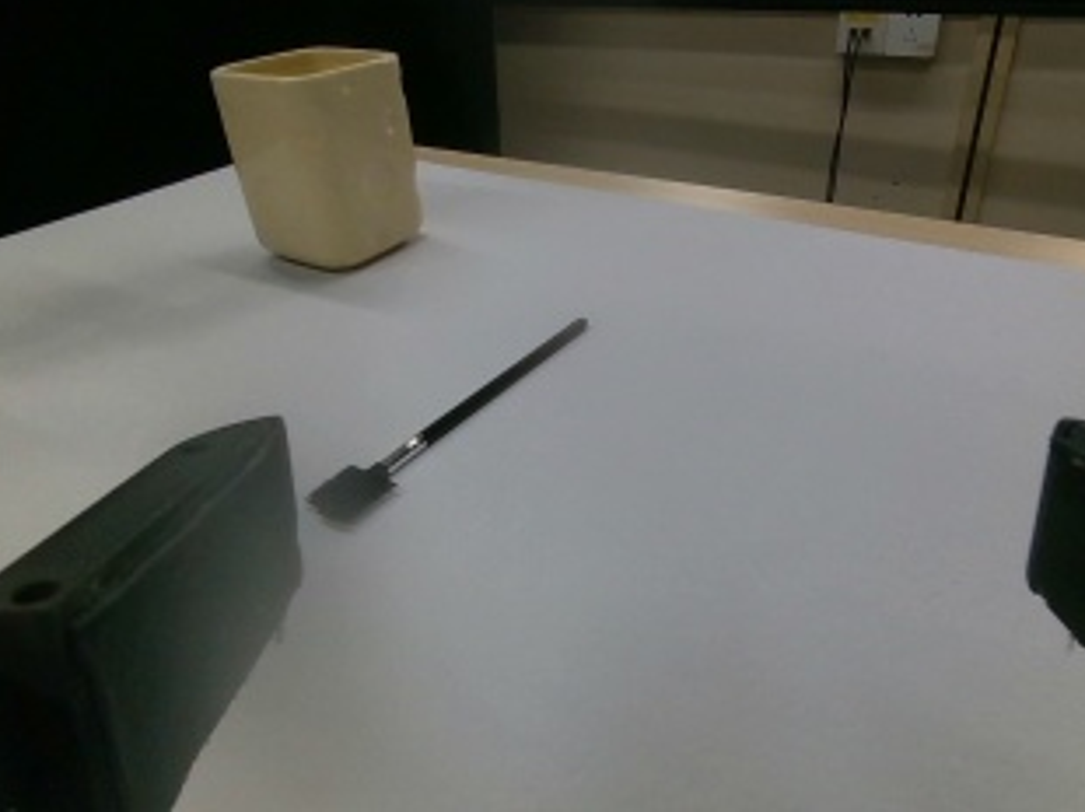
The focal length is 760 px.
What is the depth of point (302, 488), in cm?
27.9
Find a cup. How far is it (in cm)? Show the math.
Pixel: (313, 113)
Edges: (241, 175), (412, 141)
Size in pixels = sqrt((412 - 241)^2 + (175 - 141)^2) = 174 px
Real size ≈ 9.8 cm
Depth = focal length * real size / size in pixels = 760 * 9.8 / 174 = 42.8 cm
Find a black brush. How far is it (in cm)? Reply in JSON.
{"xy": [351, 491], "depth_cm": 27.3}
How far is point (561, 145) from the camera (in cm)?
172.8
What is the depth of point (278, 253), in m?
0.457
